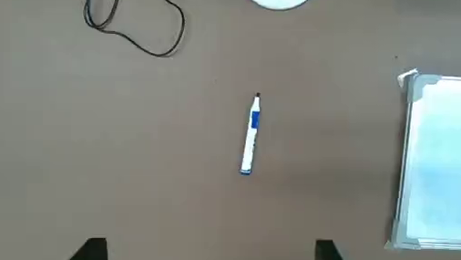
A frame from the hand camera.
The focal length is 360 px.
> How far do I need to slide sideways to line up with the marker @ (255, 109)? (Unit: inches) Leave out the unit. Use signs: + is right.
1.6
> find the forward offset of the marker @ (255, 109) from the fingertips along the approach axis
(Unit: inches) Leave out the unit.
17.3
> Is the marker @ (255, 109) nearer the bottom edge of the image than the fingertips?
no
